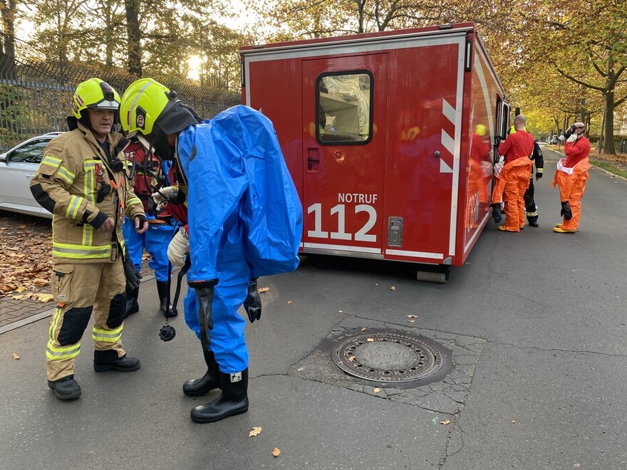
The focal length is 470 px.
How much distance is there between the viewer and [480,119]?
609cm

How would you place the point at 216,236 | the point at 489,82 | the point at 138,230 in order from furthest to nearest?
the point at 489,82 > the point at 138,230 > the point at 216,236

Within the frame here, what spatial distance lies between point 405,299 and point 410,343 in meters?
1.15

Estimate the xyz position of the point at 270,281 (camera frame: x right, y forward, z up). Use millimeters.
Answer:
(-531, 5746, -575)

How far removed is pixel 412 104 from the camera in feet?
17.0

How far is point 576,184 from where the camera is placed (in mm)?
8297

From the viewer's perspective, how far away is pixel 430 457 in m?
2.52

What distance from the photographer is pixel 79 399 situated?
3.12m

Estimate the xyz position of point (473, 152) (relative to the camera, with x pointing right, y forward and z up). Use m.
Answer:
(1.95, 5.68, 1.00)

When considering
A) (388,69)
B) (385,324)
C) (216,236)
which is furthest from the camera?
(388,69)

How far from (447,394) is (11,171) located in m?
8.23

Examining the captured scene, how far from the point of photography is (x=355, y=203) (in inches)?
224

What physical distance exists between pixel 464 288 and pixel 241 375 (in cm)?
343

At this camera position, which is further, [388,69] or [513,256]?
[513,256]

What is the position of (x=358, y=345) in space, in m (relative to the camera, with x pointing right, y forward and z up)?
(0.38, 3.92, -0.92)

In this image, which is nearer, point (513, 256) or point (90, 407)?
point (90, 407)

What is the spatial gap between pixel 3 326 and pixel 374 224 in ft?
13.0

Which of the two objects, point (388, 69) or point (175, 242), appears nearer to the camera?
point (175, 242)

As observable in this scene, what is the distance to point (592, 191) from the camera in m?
14.4

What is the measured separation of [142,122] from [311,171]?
3.45 m

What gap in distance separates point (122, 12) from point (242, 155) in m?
16.5

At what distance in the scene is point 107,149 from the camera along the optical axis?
3301 millimetres

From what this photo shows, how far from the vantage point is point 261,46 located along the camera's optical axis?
19.1 feet
